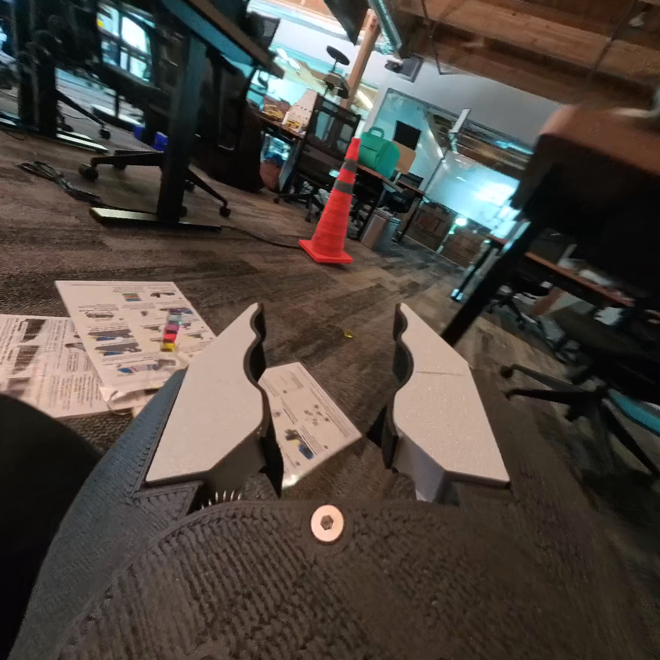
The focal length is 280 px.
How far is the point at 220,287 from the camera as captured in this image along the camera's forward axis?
1.034 metres

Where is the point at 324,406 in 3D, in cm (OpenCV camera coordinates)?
(-1.5, 20.3, 75.0)

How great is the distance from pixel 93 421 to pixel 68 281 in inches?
18.21

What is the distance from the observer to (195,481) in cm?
6.1

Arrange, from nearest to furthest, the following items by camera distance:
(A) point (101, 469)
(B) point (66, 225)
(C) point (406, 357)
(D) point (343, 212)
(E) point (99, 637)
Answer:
1. (E) point (99, 637)
2. (A) point (101, 469)
3. (C) point (406, 357)
4. (B) point (66, 225)
5. (D) point (343, 212)

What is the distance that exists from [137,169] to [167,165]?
0.986 meters

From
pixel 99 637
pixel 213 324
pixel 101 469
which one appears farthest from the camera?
pixel 213 324

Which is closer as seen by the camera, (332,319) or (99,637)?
(99,637)

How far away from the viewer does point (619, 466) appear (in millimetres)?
1235

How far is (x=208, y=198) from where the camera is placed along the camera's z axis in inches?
77.29

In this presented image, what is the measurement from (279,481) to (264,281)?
2.894ft

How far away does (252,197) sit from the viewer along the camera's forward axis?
262.1 cm

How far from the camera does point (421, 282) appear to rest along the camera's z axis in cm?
277.5

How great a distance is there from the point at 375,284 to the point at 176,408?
6.488 feet

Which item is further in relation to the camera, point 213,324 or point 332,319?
point 332,319

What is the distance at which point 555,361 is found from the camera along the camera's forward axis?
2.450 meters

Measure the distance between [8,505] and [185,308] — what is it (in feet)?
2.292

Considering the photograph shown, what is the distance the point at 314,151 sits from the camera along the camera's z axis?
105.62 inches

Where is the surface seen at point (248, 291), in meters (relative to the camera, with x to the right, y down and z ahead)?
(-0.320, -0.153, 1.097)

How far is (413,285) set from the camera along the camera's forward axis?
251.4 cm

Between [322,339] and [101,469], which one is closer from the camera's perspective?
[101,469]

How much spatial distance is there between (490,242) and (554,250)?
40.53 inches

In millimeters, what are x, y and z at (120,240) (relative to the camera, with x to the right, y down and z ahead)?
(-751, -323, 1001)
